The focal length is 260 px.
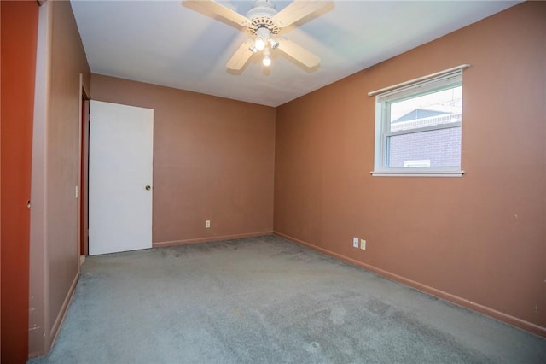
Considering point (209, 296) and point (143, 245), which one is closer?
point (209, 296)

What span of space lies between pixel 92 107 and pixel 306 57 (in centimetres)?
295

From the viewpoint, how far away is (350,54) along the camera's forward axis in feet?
9.35

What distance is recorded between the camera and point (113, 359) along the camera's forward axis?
1552 millimetres

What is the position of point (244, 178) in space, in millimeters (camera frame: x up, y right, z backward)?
(69, -512, -4715)

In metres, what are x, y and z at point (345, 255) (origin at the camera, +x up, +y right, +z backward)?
(-0.96, 0.95, -3.45)

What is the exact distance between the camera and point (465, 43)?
2320 mm

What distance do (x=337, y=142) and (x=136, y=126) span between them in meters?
2.85

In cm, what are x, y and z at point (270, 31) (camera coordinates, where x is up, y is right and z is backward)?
(113, -2, -197)

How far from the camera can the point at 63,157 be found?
2039 mm

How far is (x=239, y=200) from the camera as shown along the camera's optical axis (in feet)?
15.3

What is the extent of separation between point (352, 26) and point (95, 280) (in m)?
3.49

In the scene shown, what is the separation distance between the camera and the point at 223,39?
2.59m

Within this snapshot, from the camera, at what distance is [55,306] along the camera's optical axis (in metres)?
1.79

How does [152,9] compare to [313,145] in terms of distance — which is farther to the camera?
[313,145]

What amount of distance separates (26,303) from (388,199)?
10.2 feet

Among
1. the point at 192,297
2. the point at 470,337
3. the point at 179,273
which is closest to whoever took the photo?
the point at 470,337

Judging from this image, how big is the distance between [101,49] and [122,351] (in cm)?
293

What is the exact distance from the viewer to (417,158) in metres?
2.76

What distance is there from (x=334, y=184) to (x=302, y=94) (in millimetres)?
1615

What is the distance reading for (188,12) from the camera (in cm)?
218

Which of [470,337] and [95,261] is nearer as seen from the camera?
[470,337]

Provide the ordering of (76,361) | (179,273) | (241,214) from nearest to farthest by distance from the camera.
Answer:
(76,361)
(179,273)
(241,214)
